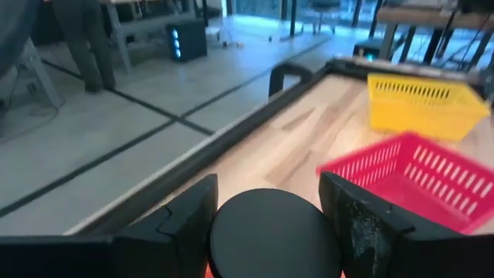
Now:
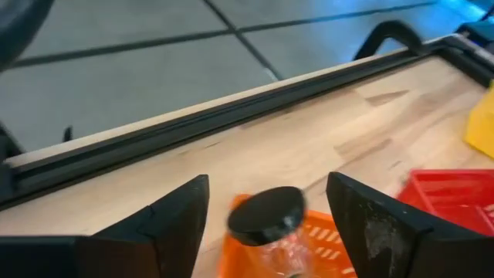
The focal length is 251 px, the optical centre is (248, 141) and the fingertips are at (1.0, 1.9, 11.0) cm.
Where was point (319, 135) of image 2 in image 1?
[248, 172]
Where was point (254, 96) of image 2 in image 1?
[188, 159]
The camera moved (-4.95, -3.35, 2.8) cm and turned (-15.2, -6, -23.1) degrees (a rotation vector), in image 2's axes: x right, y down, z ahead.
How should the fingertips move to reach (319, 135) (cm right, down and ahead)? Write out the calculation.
In image 1: (248, 172)
Lens distortion: small
Corrected for the turn = (248, 172) rotated by (15.2, 6, 23.1) degrees = (275, 110)
Shift in x = 275 - 319 = -44 px
Pixels from centre = 275 - 248 = 27 px
Depth = (focal length * move right - pixels from centre * move ahead) / shift = (251 * (-4.95) - 27 * 2.8) / (-44) = (-1242.45 - 75.6) / (-44) = -1318.05 / (-44) = 30.0 cm
Right of the camera = (x - centre x) * depth / focal length = (319 - 248) * 30.0 / 251 = 8.5 cm
Down from the camera = (y - centre y) * depth / focal length = (135 - 141) * 30.0 / 251 = -0.7 cm
From the fingertips = (right, down, depth) - fingertips = (8.5, -0.7, 30.0) - (1.0, 1.9, 11.0) = (7.5, -2.6, 19.0) cm
Between the fingers? no
